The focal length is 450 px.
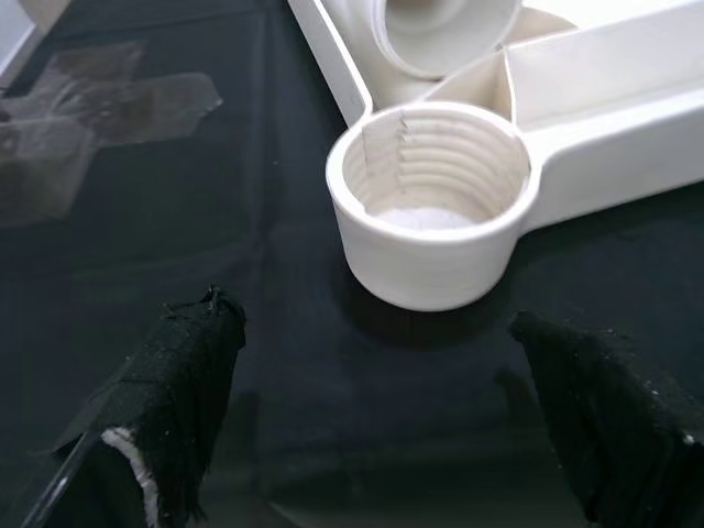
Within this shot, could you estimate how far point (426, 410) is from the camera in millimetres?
134

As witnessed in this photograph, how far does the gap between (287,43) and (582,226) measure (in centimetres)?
21.5

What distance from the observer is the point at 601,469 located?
0.07 metres

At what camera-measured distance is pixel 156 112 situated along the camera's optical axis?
24.9 centimetres

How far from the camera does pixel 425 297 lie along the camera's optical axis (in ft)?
0.46

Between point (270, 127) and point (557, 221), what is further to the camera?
point (270, 127)

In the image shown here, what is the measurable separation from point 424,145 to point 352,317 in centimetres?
6.7

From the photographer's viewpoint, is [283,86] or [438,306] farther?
[283,86]

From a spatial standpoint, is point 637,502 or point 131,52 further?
point 131,52

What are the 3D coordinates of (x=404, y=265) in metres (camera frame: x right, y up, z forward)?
(0.014, 0.000, 0.131)

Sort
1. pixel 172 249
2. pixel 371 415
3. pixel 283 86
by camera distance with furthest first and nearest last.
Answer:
pixel 283 86, pixel 172 249, pixel 371 415

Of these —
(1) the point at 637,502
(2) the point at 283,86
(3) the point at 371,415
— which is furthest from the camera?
(2) the point at 283,86

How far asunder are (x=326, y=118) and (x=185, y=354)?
0.18 m

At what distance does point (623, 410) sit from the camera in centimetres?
6.8

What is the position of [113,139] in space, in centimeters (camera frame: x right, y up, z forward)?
(-12.7, 6.7, 23.6)

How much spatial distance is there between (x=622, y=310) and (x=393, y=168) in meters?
0.09

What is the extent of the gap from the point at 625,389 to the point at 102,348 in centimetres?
15.4

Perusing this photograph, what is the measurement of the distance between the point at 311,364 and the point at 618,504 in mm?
93

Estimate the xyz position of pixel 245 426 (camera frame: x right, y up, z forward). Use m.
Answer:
(-0.033, -0.048, 0.135)

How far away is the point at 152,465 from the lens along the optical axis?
64mm

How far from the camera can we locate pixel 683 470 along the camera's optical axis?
0.197 feet

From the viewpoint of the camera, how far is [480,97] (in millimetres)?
198

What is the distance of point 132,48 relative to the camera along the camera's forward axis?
0.971 feet
